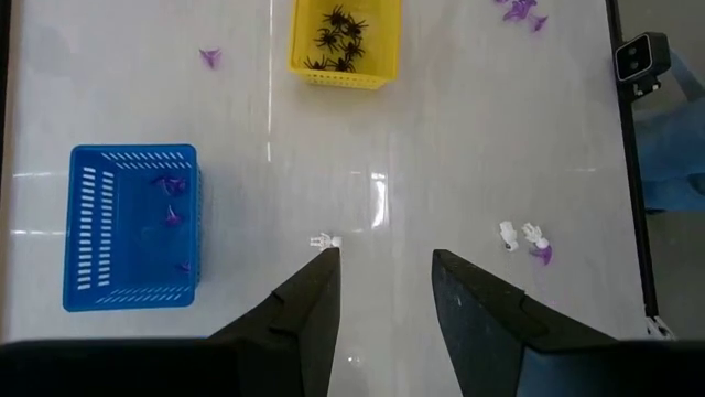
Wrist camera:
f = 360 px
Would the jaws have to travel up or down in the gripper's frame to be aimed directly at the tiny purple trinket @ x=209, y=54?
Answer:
up
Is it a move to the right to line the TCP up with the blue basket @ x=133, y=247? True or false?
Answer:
false
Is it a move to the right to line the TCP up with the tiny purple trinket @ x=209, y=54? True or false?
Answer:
false
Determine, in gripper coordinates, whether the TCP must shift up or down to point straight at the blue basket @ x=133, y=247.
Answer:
down
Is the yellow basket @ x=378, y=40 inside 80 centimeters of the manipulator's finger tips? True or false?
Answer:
true
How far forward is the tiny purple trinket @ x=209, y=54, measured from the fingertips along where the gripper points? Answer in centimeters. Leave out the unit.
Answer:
34
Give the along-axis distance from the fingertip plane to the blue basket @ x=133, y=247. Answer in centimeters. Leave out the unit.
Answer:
24
